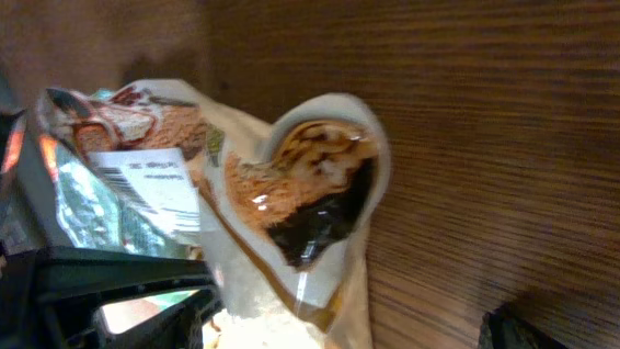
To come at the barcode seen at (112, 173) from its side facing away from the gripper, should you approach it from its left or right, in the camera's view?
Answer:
Left.
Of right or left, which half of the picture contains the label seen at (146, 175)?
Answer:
Left.
